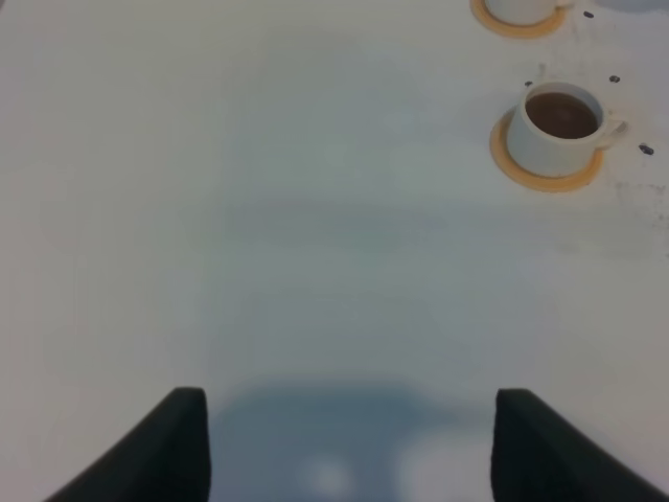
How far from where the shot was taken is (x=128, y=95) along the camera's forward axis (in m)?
0.437

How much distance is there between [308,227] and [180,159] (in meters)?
0.098

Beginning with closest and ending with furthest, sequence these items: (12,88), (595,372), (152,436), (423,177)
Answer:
(152,436) → (595,372) → (423,177) → (12,88)

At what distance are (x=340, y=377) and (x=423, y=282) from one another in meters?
0.074

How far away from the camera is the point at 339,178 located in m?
0.402

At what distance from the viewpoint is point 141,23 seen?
0.479 meters

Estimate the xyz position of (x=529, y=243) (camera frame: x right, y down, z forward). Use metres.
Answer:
(0.112, -0.006, 0.378)

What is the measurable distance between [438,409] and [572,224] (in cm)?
14.7

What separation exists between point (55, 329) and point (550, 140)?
295 mm

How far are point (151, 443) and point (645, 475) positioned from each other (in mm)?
284

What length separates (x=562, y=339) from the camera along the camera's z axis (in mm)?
345

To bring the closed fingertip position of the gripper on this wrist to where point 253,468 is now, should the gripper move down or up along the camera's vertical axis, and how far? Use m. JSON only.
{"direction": "down", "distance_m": 0.072}

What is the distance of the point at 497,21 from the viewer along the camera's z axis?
47.7 cm

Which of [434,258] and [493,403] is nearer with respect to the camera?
[493,403]

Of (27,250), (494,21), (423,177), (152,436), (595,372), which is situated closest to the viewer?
(152,436)

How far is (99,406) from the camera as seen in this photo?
319mm

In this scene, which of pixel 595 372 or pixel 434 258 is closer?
pixel 595 372

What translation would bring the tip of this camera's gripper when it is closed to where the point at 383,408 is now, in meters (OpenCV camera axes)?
(0.018, 0.048, 0.198)

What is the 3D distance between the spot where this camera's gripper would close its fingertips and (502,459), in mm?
28

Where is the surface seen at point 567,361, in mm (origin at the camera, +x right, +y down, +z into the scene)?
(120, 57, 338)

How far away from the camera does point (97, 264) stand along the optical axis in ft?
1.194

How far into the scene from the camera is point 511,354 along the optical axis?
340 mm

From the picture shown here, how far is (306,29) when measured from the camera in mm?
479

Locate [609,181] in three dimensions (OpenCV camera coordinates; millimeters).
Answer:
(171, -46, 405)

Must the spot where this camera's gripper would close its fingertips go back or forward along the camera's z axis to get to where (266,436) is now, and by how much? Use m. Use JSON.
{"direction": "forward", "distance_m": 0.189}

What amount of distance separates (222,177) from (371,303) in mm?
128

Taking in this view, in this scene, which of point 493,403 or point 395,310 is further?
point 395,310
